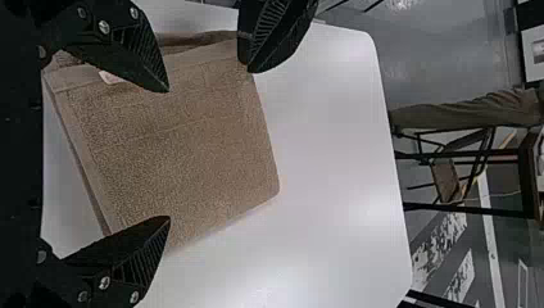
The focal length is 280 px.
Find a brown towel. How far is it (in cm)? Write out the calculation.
Pixel: (172, 149)
Edge pixels: (82, 169), (261, 110)
Apparent size = sqrt((261 - 82)^2 + (169 - 110)^2) = 188 px
Actual size: about 19.4 cm
Depth = focal length * actual size / apparent size = 280 * 19.4 / 188 = 28.9 cm
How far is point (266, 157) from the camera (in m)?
0.35
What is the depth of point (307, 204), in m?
0.43
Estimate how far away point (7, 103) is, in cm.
8.9
